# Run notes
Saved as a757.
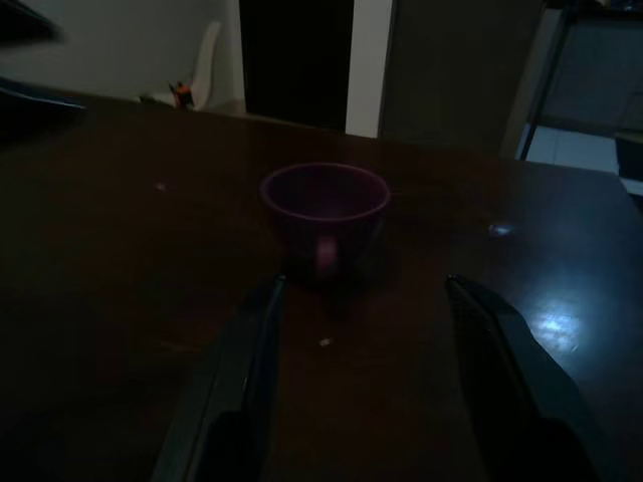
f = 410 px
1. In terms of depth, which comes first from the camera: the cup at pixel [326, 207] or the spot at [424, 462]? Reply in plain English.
That would be the spot at [424, 462].
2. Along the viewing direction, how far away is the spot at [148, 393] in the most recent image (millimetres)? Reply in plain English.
I'd say 206 mm.
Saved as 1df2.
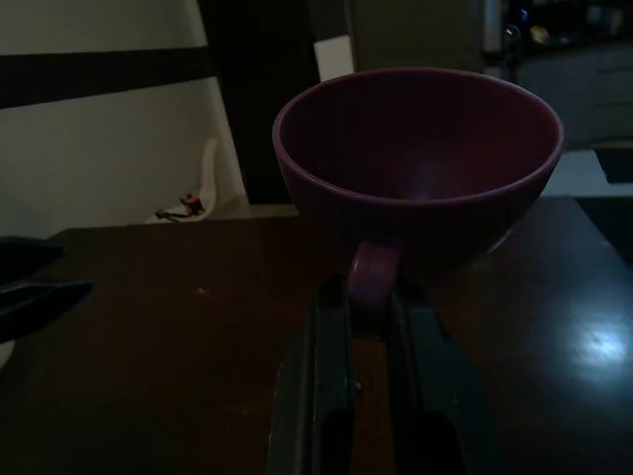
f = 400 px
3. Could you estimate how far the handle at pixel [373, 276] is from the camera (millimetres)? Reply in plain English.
Roughly 99 mm.
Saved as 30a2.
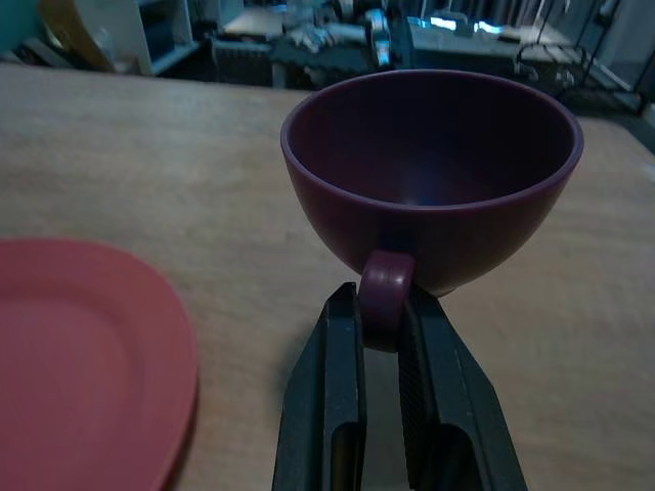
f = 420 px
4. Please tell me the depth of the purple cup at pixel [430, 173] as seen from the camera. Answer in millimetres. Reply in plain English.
That's 169 mm.
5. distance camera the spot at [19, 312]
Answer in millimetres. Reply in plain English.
I'd say 204 mm.
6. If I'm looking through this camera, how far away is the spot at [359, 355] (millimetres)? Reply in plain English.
77 mm from the camera.
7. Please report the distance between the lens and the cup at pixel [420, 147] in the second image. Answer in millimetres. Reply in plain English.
168 mm or so.
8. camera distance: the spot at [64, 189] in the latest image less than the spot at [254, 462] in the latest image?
no
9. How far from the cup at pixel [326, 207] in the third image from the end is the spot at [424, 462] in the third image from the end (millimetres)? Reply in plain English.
I'd say 194 mm.
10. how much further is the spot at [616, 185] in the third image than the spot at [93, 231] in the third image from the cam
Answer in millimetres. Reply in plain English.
My estimate is 78 mm.
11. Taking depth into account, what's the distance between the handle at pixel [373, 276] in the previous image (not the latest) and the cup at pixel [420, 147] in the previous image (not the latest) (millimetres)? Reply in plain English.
Best guess: 88 mm.
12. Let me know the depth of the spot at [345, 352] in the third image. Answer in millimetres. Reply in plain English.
77 mm or so.
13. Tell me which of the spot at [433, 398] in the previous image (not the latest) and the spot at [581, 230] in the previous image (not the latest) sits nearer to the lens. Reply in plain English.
the spot at [433, 398] in the previous image (not the latest)
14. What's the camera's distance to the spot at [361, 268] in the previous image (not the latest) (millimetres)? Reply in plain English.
Around 100 mm.
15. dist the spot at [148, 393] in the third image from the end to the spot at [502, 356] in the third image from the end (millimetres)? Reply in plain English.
Close to 188 mm.
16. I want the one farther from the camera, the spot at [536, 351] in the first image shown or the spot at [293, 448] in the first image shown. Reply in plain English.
The spot at [293, 448] in the first image shown is further away.
